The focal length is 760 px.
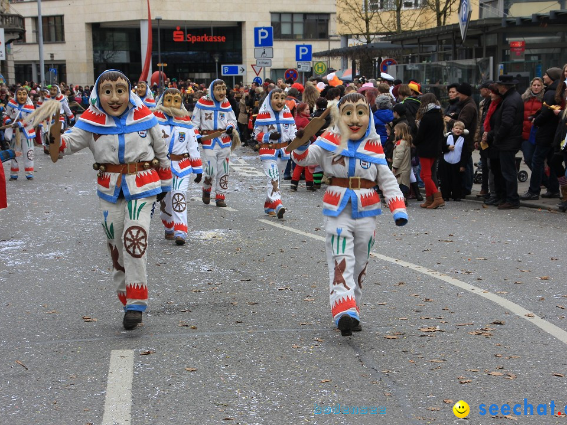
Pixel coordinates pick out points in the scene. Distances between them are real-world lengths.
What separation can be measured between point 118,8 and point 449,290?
66.1 meters

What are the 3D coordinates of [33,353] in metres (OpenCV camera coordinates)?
(-1.87, 1.06, 5.65)

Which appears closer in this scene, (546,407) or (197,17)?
(546,407)

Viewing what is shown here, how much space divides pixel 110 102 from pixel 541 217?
7605 mm

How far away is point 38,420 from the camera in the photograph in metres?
4.42

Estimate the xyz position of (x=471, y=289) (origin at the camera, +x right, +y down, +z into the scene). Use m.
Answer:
(1.83, 0.75, 7.40)

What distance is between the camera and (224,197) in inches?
527

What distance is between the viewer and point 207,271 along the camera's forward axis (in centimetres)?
839

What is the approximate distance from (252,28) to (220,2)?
3.75 metres

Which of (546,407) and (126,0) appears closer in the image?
(546,407)

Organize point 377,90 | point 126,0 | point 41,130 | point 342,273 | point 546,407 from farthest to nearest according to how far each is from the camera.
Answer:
1. point 126,0
2. point 377,90
3. point 41,130
4. point 342,273
5. point 546,407

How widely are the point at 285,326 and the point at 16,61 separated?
75.7m

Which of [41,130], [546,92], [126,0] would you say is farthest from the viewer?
[126,0]

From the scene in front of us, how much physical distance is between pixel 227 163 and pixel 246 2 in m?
59.1

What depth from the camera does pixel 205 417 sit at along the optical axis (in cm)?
446

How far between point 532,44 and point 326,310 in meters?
16.7

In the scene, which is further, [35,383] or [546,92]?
[546,92]

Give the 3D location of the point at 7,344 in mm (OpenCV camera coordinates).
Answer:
(-2158, 1032, 5887)

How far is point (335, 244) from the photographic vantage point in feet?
19.7

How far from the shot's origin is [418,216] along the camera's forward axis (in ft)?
39.6

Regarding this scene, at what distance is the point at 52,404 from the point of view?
15.3ft

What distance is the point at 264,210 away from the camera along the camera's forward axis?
12762mm

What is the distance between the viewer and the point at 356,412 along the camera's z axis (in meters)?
4.51
